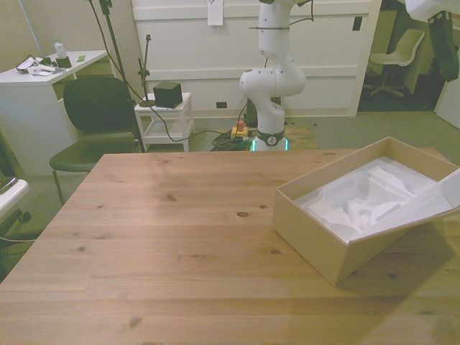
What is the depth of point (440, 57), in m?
0.44
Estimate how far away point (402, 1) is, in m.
0.60
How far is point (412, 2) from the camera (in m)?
0.43
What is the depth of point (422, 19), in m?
0.44
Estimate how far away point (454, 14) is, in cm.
42.9
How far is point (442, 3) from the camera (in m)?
0.41
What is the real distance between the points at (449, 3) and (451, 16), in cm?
2.0
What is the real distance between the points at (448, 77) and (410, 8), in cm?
11.9
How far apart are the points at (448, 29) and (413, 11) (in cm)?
5.7
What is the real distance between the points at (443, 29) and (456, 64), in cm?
5.7
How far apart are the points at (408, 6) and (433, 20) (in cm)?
4.4
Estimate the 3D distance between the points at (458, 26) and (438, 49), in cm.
8.2
